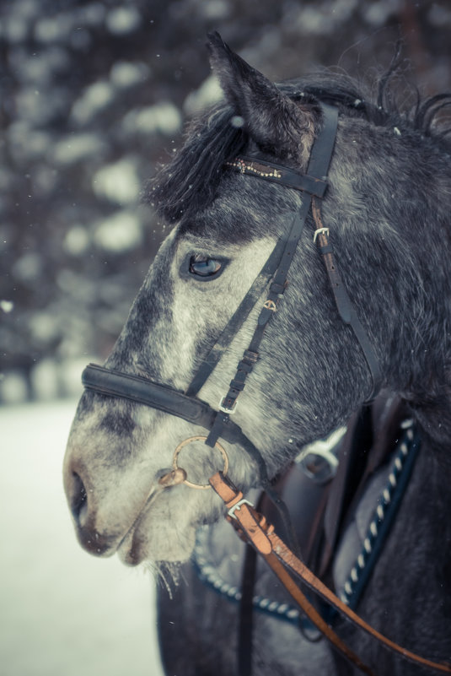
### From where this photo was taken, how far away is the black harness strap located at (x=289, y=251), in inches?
About 27.5 inches from the camera.

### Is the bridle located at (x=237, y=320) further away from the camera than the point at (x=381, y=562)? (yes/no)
no

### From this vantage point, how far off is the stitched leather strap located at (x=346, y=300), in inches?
Around 27.8 inches.

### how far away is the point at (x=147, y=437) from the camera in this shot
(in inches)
It's about 28.6 inches away.

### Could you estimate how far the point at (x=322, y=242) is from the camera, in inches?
The point at (x=322, y=242) sits about 27.6 inches away.

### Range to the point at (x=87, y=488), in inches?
It's roughly 28.8 inches from the lens.

